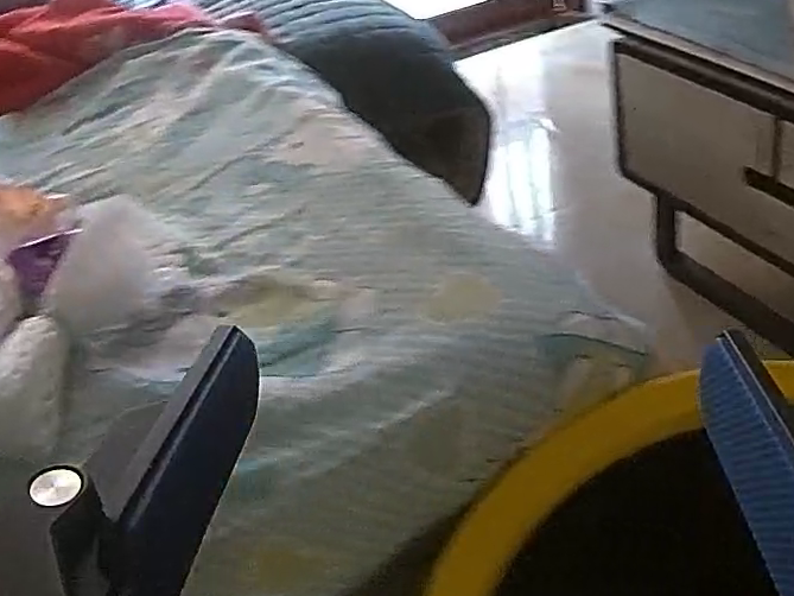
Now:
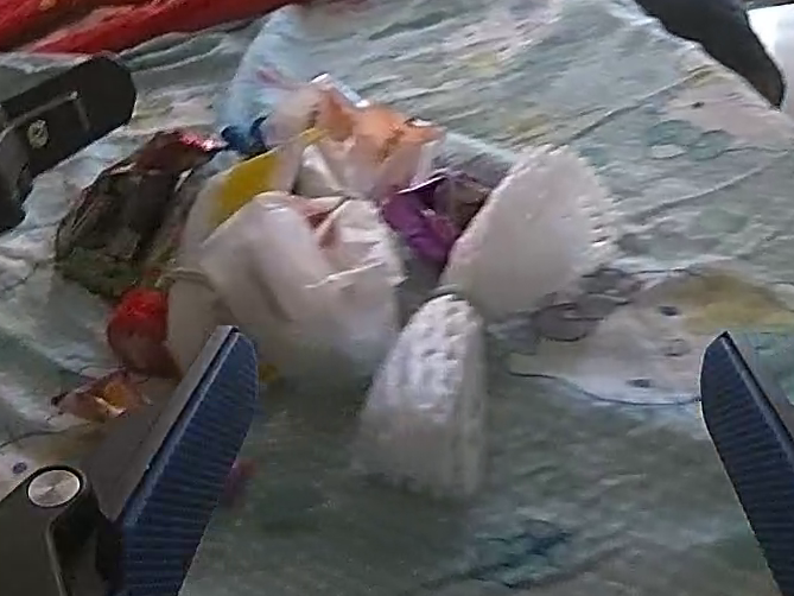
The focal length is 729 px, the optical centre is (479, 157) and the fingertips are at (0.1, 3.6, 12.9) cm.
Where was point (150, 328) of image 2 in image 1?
out of view
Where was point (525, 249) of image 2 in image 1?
[96, 281]
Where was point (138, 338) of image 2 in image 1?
out of view
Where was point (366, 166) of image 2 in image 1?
[9, 234]
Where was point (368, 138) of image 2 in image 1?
[12, 212]
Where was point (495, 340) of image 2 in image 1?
[88, 350]
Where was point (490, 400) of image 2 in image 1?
[67, 391]
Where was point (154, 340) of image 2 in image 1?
out of view
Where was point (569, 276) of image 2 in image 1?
[143, 297]
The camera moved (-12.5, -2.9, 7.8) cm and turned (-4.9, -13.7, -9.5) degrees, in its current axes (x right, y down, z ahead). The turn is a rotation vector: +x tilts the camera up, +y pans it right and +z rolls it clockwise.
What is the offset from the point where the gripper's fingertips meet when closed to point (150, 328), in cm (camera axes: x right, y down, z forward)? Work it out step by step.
In image 1: out of view, so can't triangulate
Estimated depth ≈ 26.4 cm
Right of the camera ≈ -13.1 cm
Down from the camera ≈ 6.8 cm
Offset = (right, down, depth) - fingertips = (-13.1, 6.8, 26.4) - (0.1, 3.6, 12.9) = (-13.2, 3.2, 13.5) cm
Would the fingertips close on that exact spot? no
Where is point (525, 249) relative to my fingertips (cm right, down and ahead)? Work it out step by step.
In image 1: (96, 281)
Lens distortion: too large to triangulate
Estimated depth ≈ 26.5 cm
Right of the camera = (x - centre x) · depth / focal length = (525 - 479) · 26.5 / 729 = 1.7 cm
Down from the camera = (y - centre y) · depth / focal length = (249 - 157) · 26.5 / 729 = 3.3 cm
Offset = (right, down, depth) - fingertips = (1.7, 3.3, 26.5) - (0.1, 3.6, 12.9) = (1.6, -0.3, 13.6) cm
Would the fingertips close on that exact spot? no
